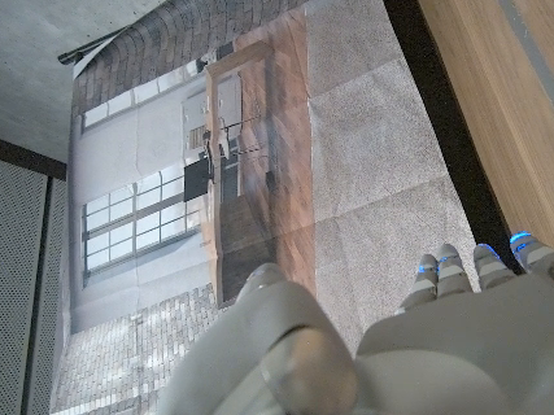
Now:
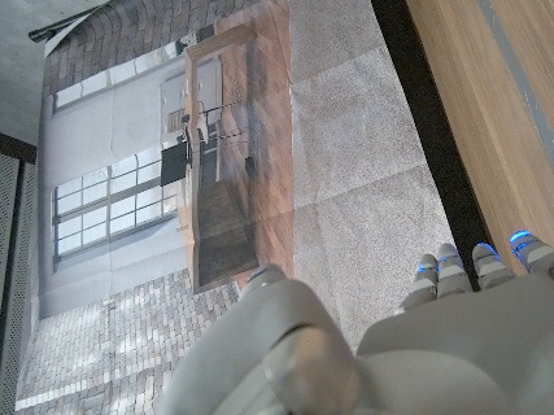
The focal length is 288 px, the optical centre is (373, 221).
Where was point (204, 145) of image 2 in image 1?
[225, 161]
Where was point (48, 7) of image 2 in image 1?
[76, 31]
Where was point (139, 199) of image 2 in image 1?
[163, 214]
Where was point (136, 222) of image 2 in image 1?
[161, 237]
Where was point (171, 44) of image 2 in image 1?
[192, 63]
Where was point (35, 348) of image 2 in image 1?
[67, 362]
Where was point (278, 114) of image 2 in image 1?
[297, 128]
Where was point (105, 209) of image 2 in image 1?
[131, 225]
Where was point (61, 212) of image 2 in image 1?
[90, 228]
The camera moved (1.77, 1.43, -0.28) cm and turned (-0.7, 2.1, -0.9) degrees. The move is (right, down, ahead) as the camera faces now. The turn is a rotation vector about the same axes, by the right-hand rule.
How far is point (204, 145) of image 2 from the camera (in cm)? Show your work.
In image 1: (225, 161)
Lens distortion: small, but non-square pixels can throw off triangulation
Depth by eye: about 56.2 cm
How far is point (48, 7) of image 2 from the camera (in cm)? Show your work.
In image 1: (76, 31)
Lens distortion: small, but non-square pixels can throw off triangulation
Depth by eye: about 81.4 cm
